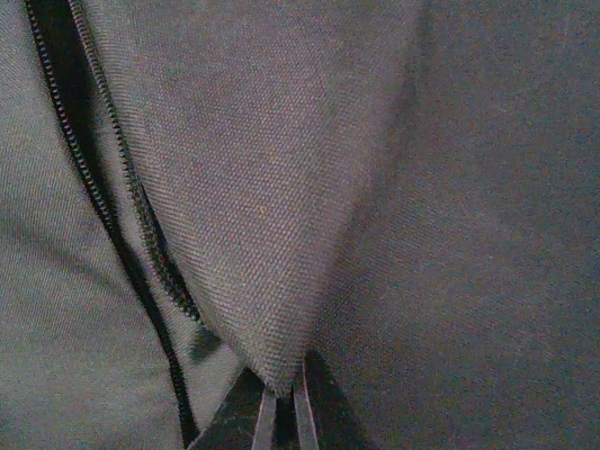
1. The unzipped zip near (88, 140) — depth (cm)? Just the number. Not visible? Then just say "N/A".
14.3
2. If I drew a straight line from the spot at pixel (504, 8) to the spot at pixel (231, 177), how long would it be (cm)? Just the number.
15.1
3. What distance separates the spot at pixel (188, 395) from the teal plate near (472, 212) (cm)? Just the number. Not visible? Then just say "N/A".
N/A
